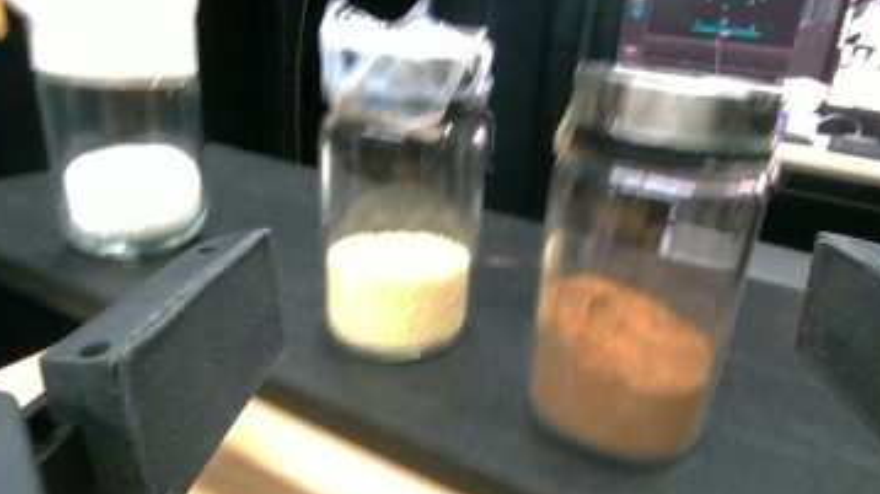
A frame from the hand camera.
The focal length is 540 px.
Q: Tell me how wide the jar at (664, 141) is. In millimeters, please.
A: Approximately 52 millimeters.
Q: Give an estimate of the overall length of the jar at (664, 141). In millimeters, please.
A: Approximately 105 millimeters.
Q: distance camera the jar at (664, 141)
In millimeters, please.
A: Approximately 126 millimeters.
